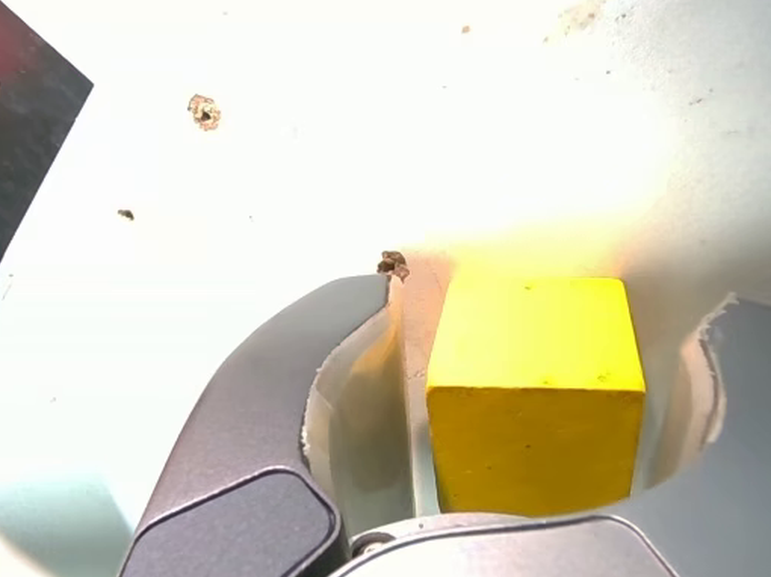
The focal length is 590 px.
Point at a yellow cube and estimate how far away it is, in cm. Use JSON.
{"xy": [532, 390], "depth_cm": 10.3}
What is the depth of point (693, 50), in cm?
10.3
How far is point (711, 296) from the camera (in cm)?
12.9
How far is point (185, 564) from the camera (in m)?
0.065
